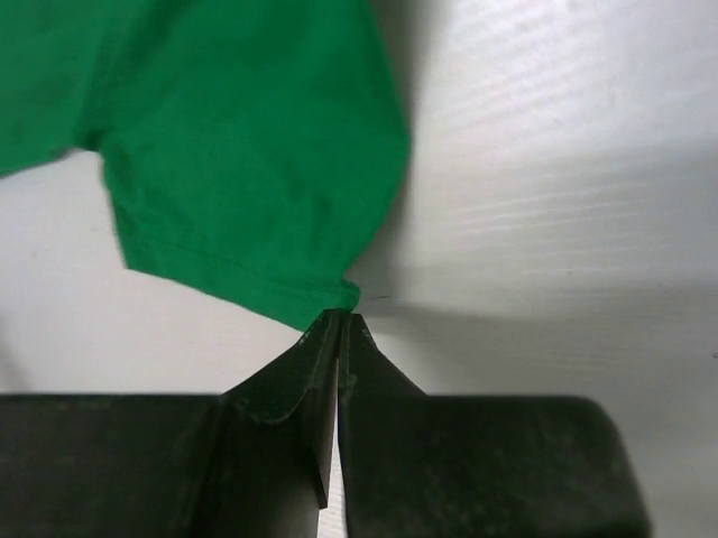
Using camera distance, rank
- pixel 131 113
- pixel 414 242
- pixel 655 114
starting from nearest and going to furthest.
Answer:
pixel 655 114 < pixel 414 242 < pixel 131 113

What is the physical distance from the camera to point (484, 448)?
3.2 centimetres

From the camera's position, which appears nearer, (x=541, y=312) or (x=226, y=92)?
(x=541, y=312)

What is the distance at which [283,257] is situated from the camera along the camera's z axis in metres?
0.185

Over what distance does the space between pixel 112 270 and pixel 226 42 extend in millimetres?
181

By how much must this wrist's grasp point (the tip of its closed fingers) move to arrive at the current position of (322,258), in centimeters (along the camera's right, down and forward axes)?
(-0.8, -2.3, 2.4)

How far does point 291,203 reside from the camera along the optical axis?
0.172 metres

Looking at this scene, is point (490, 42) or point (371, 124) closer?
point (490, 42)

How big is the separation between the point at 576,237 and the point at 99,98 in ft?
0.704

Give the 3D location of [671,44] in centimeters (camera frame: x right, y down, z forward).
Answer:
(7.1, -5.2, 9.8)

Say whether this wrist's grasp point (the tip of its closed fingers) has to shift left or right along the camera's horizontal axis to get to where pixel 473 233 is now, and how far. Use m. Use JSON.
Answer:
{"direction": "right", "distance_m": 0.043}

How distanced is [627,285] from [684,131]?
0.136ft

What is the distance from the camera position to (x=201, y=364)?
0.261 meters

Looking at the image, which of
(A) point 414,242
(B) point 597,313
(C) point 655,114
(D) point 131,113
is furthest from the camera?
(D) point 131,113

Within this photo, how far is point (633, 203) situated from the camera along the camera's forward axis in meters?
0.114

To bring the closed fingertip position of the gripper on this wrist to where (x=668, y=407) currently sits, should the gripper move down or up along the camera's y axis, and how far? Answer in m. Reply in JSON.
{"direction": "down", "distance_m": 0.022}

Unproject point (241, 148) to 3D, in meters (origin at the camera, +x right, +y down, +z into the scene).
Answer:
(-0.047, -0.051, 0.175)

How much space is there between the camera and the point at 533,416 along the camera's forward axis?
34 mm

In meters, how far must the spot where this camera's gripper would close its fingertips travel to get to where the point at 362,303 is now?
0.028

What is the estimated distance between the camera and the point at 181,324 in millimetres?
255

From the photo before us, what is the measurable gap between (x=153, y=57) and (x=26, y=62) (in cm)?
10.5

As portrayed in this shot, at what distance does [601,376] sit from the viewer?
0.444 ft

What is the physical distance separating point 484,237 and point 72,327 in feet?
1.124

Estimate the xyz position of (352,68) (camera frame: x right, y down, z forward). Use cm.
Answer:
(-0.2, -6.4, 13.6)

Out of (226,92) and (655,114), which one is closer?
(655,114)

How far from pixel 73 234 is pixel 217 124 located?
17.3 centimetres

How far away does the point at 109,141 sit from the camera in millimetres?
219
